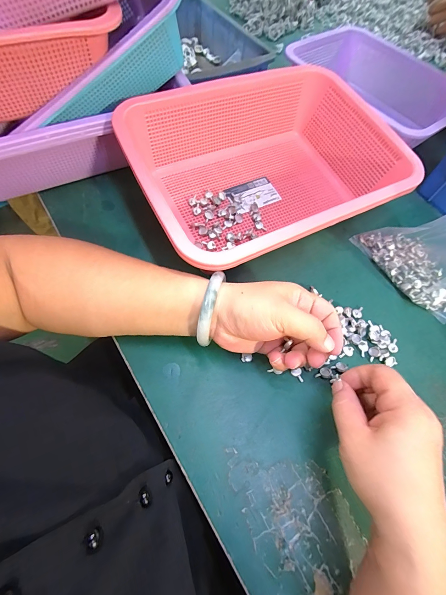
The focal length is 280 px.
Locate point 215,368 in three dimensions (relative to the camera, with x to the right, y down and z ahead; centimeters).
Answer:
(-0.8, 7.2, 28.0)

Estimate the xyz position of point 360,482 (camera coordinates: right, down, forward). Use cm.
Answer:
(9.2, 12.3, 18.5)

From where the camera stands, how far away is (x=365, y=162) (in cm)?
36.3

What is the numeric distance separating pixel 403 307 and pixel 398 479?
21.4 cm

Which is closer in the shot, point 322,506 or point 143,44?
point 322,506

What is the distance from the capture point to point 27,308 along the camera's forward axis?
9.85 inches

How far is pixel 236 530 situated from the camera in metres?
0.223

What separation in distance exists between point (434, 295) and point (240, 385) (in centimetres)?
24.8

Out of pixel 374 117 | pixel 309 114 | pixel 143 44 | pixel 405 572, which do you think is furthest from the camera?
pixel 309 114

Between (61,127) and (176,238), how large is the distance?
0.604ft

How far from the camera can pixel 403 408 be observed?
19.0cm

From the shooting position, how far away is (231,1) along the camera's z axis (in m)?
0.669

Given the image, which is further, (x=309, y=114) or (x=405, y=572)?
(x=309, y=114)

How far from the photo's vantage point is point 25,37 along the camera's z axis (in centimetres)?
22.2

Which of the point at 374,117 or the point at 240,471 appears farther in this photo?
the point at 374,117

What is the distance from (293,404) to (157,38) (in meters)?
0.397

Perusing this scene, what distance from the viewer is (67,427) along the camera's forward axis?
189 millimetres

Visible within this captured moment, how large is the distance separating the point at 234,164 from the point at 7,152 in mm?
264

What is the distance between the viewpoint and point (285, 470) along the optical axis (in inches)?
9.60

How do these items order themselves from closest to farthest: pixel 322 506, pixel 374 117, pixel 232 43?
pixel 322 506 → pixel 374 117 → pixel 232 43

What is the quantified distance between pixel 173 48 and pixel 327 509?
489 mm

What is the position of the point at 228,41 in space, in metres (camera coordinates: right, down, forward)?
(0.010, -0.446, 0.483)

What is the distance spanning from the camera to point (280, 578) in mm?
211
